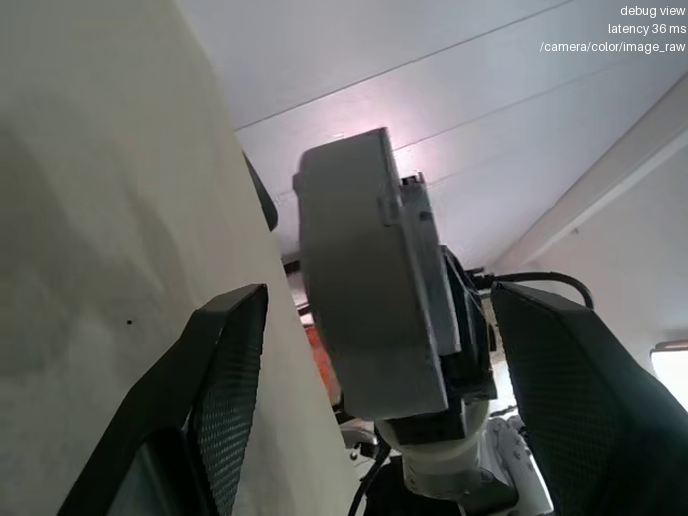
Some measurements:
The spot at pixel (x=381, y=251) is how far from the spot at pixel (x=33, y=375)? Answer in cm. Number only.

11.7

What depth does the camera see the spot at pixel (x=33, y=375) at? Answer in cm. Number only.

13.0

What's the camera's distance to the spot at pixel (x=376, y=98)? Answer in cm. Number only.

95.0

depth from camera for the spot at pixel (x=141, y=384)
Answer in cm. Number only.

6.6

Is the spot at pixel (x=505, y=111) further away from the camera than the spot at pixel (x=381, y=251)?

yes

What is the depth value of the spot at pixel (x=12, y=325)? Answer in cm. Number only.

13.0

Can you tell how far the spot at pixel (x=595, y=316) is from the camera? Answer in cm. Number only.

7.6

